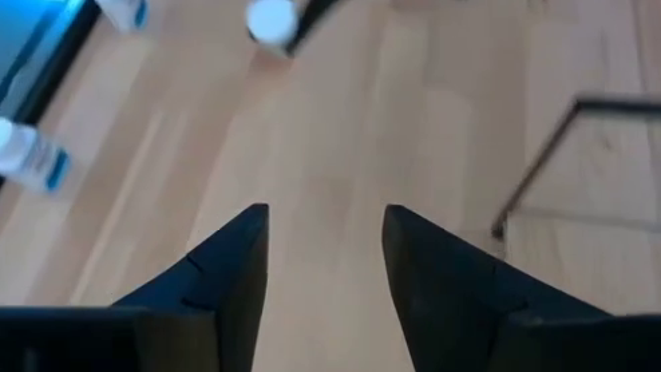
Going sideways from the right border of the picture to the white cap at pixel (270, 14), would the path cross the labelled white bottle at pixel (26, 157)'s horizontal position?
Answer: no
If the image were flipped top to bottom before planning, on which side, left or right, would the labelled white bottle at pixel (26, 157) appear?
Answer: left
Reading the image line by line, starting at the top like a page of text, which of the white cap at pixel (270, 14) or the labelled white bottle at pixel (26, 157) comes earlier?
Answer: the white cap
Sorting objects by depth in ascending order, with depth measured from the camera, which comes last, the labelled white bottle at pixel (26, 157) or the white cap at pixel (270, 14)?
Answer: the labelled white bottle
